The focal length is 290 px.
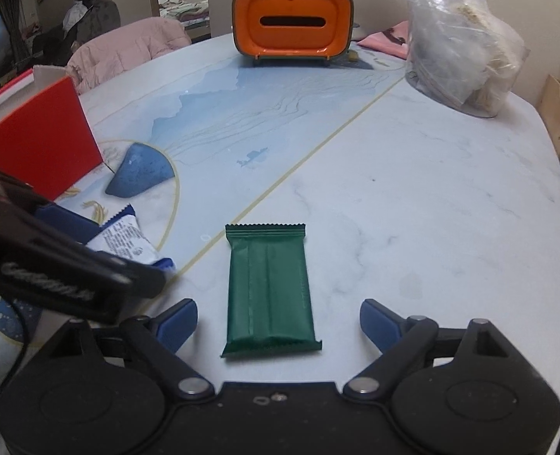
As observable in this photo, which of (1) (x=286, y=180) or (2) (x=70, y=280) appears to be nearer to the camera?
(2) (x=70, y=280)

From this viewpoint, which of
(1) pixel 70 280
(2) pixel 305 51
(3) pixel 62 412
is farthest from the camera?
(2) pixel 305 51

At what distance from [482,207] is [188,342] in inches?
10.44

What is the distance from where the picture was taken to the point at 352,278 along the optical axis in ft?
0.587

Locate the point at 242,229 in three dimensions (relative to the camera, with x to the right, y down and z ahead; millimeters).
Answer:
(-25, 1, 188)

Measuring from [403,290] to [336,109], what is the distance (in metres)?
0.235

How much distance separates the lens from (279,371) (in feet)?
0.465

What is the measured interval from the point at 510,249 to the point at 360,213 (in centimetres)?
14.3

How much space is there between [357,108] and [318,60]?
0.189 metres

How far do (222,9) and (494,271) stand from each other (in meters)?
1.246

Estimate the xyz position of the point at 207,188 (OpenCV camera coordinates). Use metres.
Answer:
(-0.060, -0.033, 0.233)

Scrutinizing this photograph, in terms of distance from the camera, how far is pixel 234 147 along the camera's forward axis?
27.0 centimetres

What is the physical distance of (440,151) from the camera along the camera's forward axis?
0.273 metres

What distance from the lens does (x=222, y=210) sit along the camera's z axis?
217 mm

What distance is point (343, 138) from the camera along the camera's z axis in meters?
0.280

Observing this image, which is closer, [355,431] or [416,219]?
[355,431]

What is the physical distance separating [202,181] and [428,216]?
190 mm

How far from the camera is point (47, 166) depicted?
20.7 centimetres

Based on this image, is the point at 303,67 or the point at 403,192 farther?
the point at 303,67

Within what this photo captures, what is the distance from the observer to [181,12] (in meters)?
2.538

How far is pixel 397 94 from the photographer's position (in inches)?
14.35

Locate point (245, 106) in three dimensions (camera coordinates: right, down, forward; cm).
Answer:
(-4.2, -14.7, 32.6)

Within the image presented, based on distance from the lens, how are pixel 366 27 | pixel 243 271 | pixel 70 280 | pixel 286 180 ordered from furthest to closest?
pixel 366 27 > pixel 286 180 > pixel 243 271 > pixel 70 280
